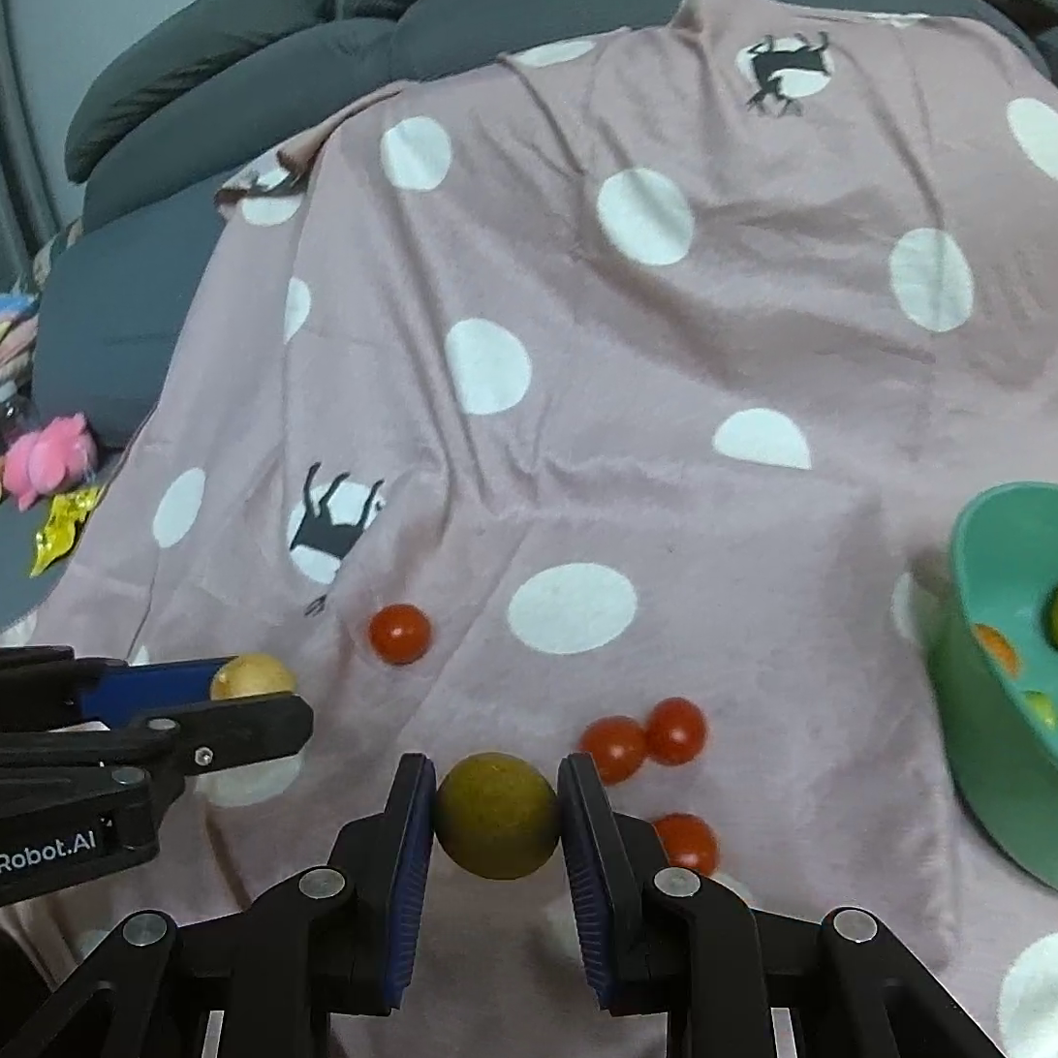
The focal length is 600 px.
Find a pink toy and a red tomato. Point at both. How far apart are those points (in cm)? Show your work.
Pink toy: at (55, 457), depth ~ 56.7 cm
Red tomato: at (615, 741), depth ~ 22.1 cm
Offset in the image plane ~ 63.5 cm
Depth offset = 56.7 - 22.1 = 34.6 cm
Straight-line distance = sqrt(offset in the image plane**2 + depth offset**2) = sqrt(63.5**2 + 34.6**2) = 72.3 cm
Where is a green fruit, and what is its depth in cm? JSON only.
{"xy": [497, 811], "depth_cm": 10.6}
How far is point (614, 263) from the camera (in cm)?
34.3
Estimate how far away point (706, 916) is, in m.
0.070
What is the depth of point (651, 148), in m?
0.294
